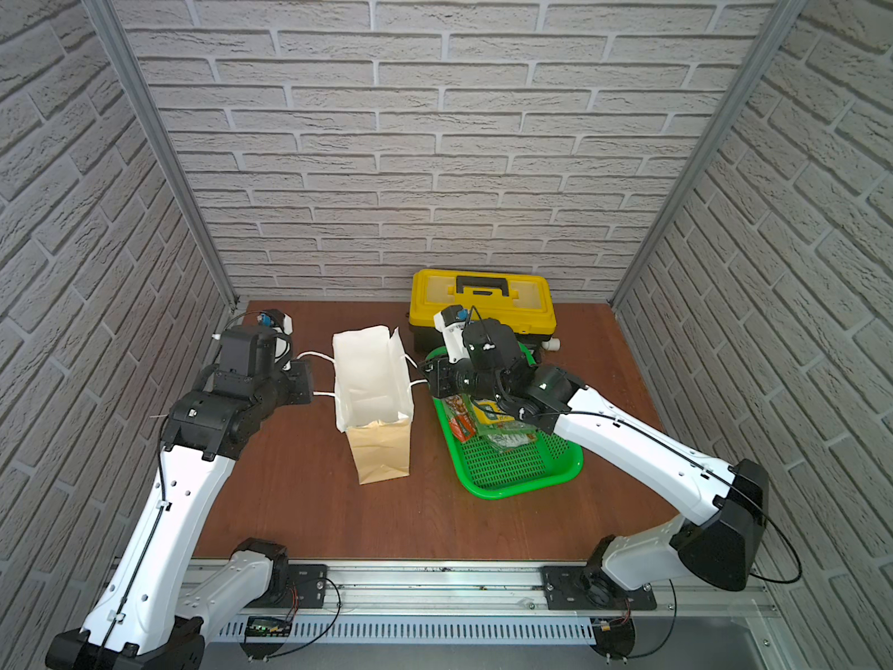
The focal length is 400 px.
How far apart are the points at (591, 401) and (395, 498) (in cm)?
50.5
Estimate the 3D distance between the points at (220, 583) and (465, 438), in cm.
53.5
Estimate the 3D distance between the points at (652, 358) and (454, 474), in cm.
68.4
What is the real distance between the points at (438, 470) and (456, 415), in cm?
12.7
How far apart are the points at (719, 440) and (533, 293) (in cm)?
50.5
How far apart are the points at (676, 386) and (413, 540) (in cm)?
73.9
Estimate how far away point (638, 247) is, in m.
1.111
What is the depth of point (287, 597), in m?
0.734
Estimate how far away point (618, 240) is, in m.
1.104
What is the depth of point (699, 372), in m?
0.919
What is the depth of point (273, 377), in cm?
57.2
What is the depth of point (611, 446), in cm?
47.5
